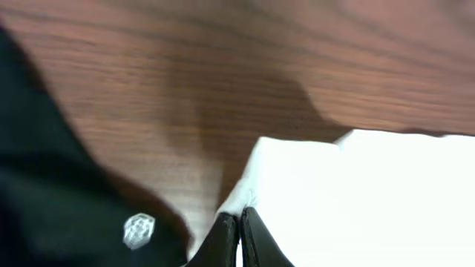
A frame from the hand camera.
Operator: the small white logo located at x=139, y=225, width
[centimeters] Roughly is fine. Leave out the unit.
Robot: 2
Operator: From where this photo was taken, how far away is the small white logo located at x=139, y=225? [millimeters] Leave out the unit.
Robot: 148
